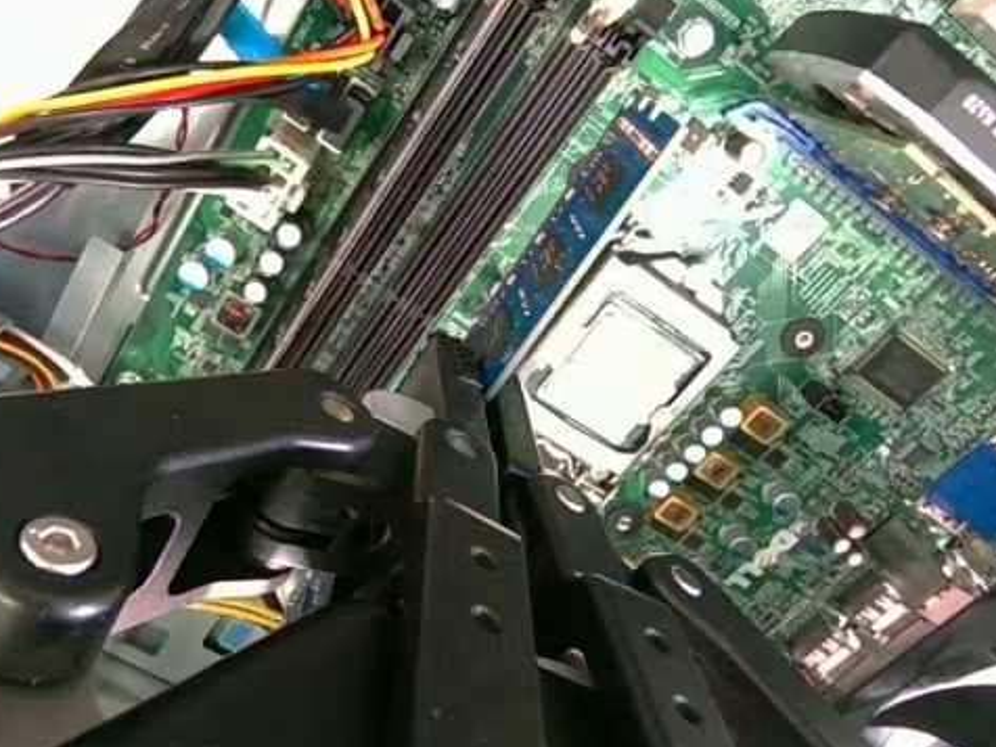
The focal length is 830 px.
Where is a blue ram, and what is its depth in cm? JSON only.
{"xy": [576, 216], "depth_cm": 15.3}
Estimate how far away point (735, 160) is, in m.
0.20
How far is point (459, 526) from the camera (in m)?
0.10
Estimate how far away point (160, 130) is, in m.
0.21
